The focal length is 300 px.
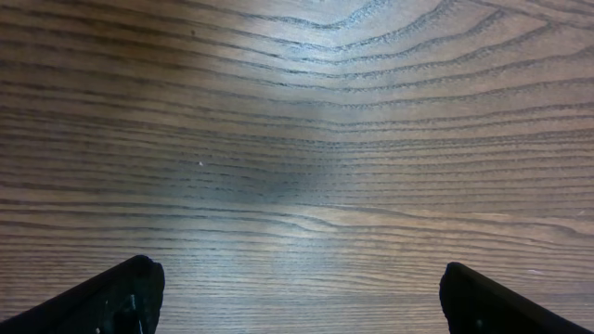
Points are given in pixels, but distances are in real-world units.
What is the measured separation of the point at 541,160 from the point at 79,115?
0.269 metres

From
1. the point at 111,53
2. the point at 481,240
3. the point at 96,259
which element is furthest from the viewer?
the point at 481,240

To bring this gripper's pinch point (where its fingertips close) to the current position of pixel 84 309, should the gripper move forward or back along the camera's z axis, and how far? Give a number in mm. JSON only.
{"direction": "back", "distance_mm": 30}

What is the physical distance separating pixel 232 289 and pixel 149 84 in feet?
0.433

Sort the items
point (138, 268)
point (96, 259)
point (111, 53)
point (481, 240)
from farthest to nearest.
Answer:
1. point (481, 240)
2. point (96, 259)
3. point (111, 53)
4. point (138, 268)

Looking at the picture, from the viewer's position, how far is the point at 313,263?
19.8 centimetres

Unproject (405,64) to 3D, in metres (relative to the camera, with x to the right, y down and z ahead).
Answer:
(0.055, -0.054, 0.156)

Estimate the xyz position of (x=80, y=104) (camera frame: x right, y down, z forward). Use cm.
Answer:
(-10.0, -2.9, 13.7)

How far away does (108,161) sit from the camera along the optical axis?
0.489ft

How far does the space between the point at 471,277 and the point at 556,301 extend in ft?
0.887

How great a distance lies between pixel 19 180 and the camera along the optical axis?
145mm

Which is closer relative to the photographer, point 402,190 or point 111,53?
point 111,53

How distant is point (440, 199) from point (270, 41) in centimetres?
14.2

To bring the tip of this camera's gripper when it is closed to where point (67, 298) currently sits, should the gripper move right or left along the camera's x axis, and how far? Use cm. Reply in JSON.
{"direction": "left", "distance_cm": 4.9}

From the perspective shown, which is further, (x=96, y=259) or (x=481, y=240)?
(x=481, y=240)

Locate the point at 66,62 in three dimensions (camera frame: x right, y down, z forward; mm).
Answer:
(-101, -46, 130)

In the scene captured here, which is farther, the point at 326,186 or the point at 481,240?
the point at 481,240

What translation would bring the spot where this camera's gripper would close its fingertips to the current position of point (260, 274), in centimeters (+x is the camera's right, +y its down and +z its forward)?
(-2.3, 3.5, 9.8)

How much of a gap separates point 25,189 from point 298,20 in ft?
0.512

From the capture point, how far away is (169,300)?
0.189 m

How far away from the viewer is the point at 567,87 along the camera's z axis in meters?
0.178

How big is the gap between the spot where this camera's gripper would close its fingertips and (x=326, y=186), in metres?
0.086

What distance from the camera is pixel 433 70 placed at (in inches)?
6.28

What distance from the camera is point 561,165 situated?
0.201 metres

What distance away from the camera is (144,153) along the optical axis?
15.1cm

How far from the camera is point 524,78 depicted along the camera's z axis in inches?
6.71

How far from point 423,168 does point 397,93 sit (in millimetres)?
51
